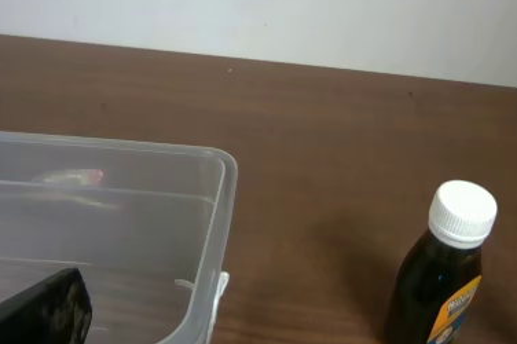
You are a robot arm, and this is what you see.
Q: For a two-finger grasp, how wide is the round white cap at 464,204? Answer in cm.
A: ~2.9 cm
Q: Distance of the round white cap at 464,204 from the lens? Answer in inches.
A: ~8.4 in
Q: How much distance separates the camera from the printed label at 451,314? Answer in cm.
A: ~24.1 cm
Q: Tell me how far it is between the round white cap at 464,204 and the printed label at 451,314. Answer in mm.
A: ~71 mm
